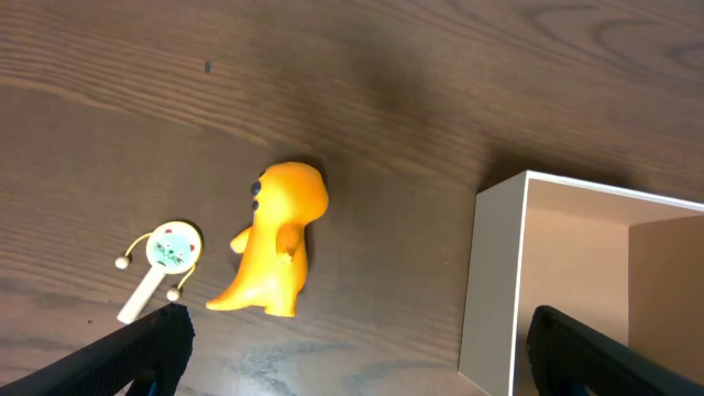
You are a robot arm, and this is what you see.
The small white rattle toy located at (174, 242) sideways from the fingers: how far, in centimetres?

Roughly 17.6 centimetres left.

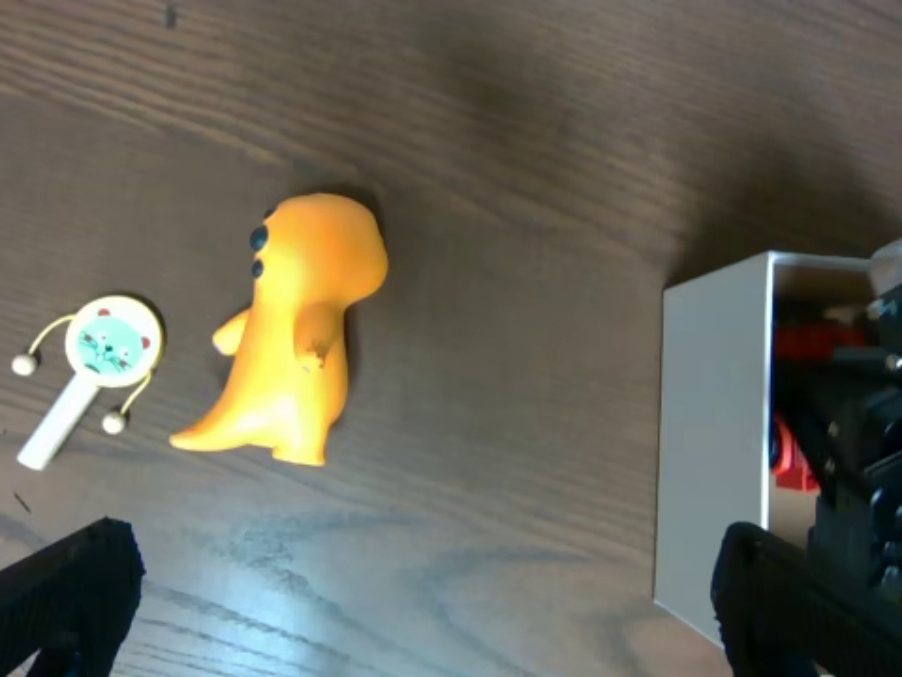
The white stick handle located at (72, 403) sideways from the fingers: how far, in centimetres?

Roughly 18.7 centimetres left.

